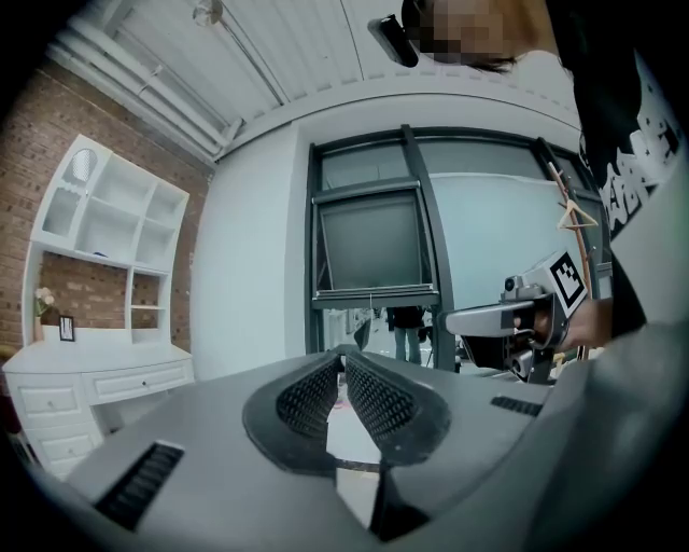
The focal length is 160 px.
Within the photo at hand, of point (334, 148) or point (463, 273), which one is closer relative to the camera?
point (463, 273)

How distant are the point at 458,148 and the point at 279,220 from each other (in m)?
1.70

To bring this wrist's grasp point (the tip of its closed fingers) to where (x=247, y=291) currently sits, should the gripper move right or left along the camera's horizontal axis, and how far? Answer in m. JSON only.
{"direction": "left", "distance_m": 0.634}

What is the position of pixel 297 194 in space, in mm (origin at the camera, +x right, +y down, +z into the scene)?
(-338, -595, 1120)

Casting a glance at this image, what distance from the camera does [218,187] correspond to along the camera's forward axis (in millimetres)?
1324

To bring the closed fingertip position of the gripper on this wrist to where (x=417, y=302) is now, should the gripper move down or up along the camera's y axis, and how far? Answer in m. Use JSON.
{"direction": "down", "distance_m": 0.124}

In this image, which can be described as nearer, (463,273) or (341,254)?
(463,273)

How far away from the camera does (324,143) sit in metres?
1.40

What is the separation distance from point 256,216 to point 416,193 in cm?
118.3

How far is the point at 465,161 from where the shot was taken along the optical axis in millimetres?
1062

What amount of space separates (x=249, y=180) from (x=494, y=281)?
80.47 inches

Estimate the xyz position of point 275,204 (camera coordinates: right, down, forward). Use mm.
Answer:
(-468, -483, 1023)

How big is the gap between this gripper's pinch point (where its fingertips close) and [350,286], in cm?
124.6

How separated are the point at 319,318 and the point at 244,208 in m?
1.05

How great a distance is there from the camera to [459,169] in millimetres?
1065

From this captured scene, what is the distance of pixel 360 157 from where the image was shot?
140.7cm

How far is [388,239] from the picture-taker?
1.23 metres

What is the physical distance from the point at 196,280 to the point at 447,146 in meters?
2.62

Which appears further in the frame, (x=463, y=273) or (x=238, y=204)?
(x=238, y=204)

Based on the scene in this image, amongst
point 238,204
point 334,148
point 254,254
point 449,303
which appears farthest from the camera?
point 334,148

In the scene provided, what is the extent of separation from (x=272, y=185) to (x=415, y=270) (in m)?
1.24

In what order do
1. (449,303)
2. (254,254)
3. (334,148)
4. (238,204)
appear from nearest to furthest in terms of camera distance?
(449,303)
(254,254)
(238,204)
(334,148)

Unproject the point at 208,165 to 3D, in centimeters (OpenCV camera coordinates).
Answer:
(-150.7, -121.9, 130.0)

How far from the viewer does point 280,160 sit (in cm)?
111.0

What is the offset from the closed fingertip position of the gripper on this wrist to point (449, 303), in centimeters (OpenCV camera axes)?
(64.1, 12.5, 76.9)

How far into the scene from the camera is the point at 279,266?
3.037 feet

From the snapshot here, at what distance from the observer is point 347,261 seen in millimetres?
1338
